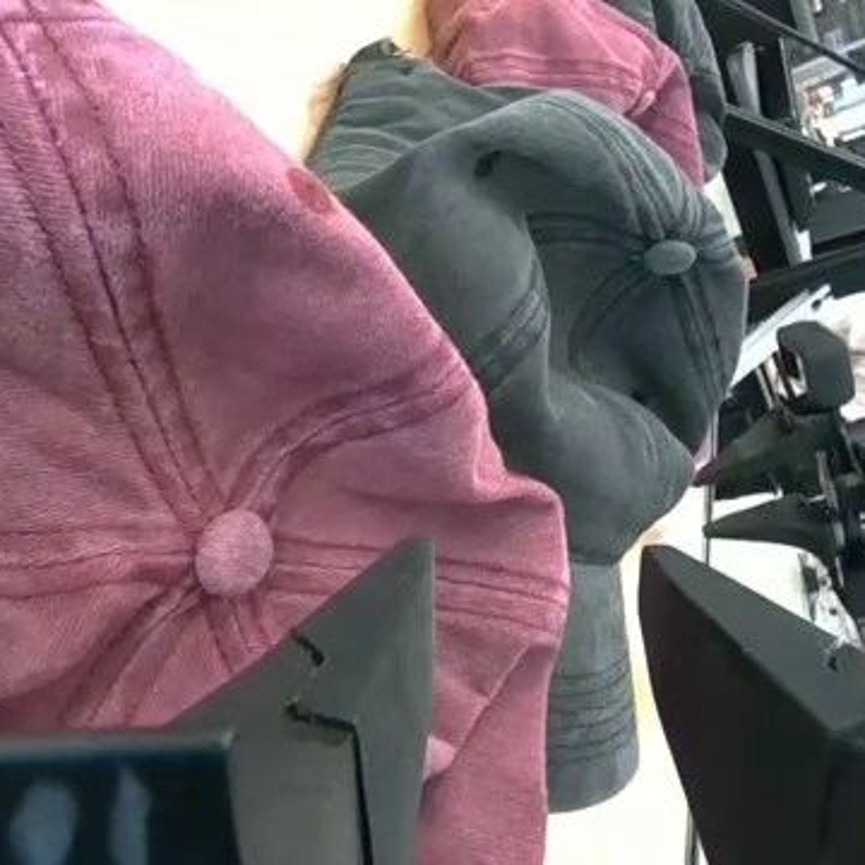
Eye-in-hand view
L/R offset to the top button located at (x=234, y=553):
left: 53 mm
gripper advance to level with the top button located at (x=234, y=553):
26 mm
